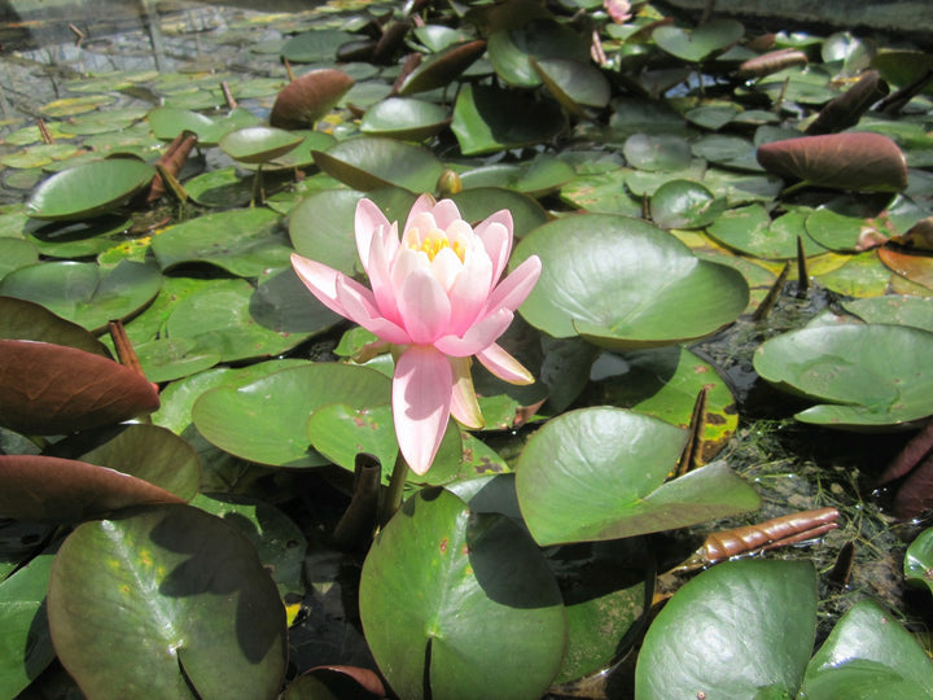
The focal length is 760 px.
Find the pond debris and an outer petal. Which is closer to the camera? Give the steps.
Pond debris: pixel (762, 537), depth ≈ 45.2 cm
Outer petal: pixel (421, 403), depth ≈ 35.0 cm
Compare the depths: 35.0 < 45.2
Closer: outer petal
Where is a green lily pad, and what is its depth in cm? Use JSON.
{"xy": [617, 480], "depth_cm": 43.6}
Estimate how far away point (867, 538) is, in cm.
46.1
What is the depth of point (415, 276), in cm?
32.7
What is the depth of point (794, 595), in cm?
39.0
